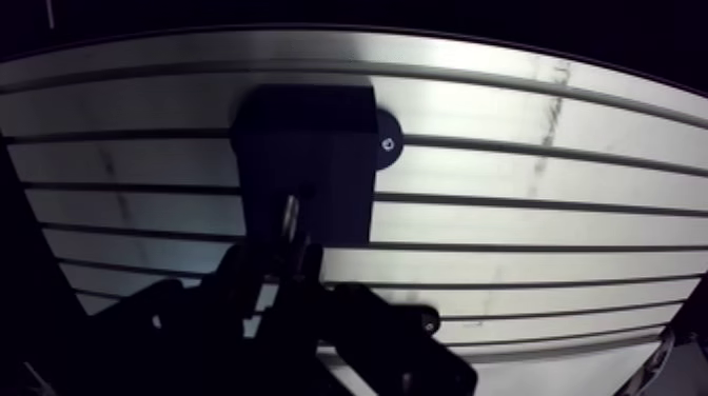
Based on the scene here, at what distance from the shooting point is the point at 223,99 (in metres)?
0.26

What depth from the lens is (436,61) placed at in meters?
0.24

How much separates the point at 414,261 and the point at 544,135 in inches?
6.10

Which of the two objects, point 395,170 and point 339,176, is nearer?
point 339,176

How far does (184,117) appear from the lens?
0.27 meters

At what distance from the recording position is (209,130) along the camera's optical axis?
27.8cm

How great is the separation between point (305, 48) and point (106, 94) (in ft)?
0.50

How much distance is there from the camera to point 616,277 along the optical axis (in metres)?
0.37

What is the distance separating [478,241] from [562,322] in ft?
0.62

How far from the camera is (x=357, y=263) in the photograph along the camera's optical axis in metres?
0.35

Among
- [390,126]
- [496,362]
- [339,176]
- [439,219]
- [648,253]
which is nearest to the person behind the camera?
[339,176]

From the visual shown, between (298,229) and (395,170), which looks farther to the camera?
(395,170)

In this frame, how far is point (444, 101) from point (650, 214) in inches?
9.96

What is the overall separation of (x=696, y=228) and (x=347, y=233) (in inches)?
15.77

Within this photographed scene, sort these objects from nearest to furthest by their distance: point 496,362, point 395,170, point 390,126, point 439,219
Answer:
point 390,126
point 395,170
point 439,219
point 496,362

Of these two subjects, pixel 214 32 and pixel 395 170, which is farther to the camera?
pixel 395 170

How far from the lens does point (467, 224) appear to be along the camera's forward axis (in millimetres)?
324

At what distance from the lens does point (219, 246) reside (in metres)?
0.34

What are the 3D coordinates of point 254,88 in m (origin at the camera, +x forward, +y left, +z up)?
(0.255, 0.063, 0.080)

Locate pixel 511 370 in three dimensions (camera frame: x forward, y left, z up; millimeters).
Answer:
(451, -203, -203)

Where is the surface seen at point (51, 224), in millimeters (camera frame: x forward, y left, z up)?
(331, 307, -16)

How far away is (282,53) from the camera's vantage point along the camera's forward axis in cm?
24.1

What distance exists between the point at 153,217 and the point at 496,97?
291 millimetres
